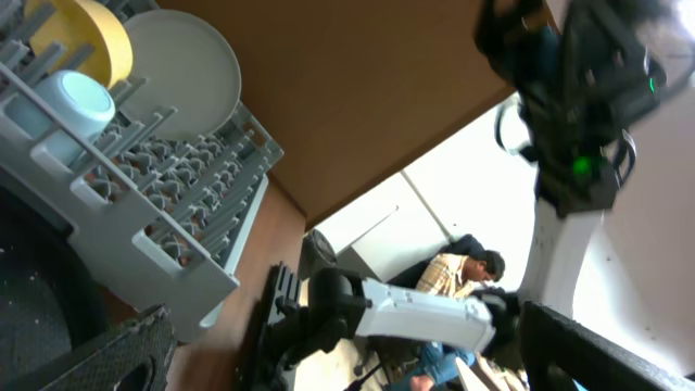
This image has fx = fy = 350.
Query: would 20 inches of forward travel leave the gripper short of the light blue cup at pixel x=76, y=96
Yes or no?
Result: no
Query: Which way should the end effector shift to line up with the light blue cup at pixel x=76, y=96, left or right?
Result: left
